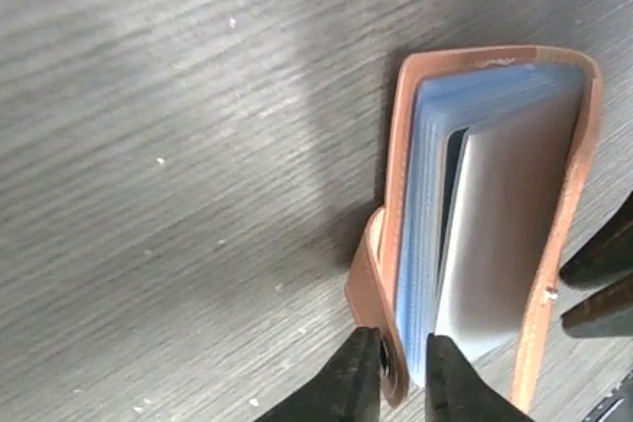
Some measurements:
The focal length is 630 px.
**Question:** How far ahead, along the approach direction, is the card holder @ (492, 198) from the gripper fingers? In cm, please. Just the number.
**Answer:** 5.6

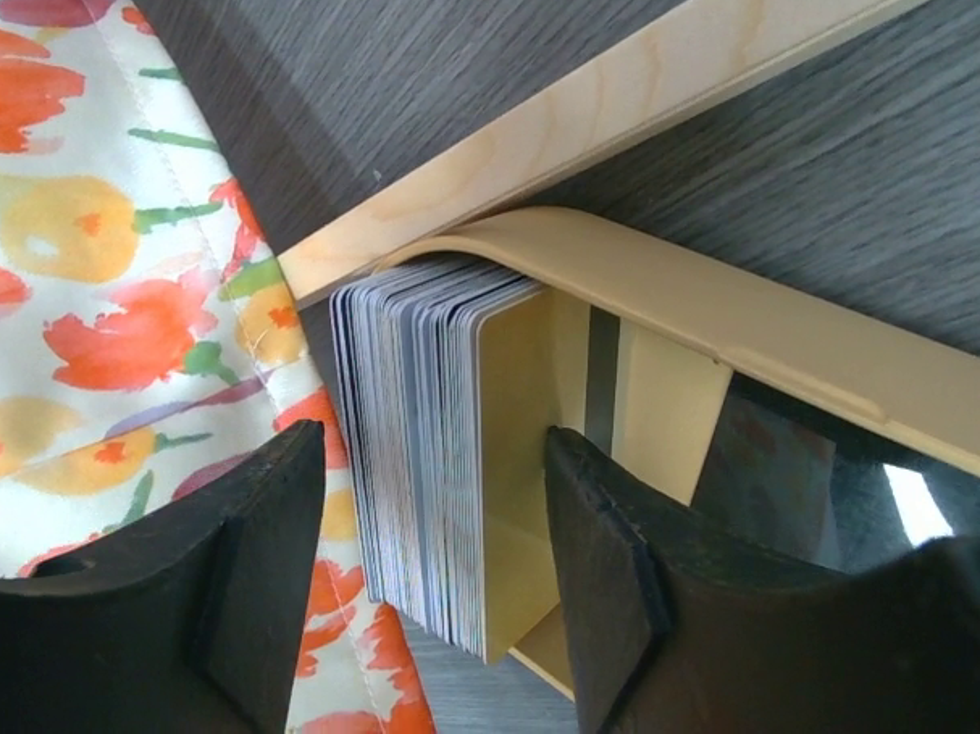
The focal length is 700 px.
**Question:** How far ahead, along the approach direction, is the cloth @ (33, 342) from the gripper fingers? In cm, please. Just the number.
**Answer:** 2.3

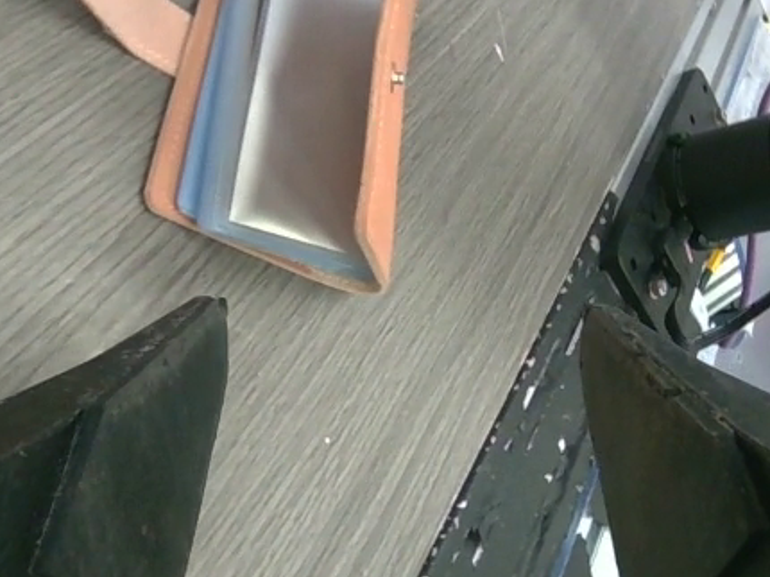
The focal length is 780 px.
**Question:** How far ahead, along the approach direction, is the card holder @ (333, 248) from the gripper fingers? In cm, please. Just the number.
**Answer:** 6.0

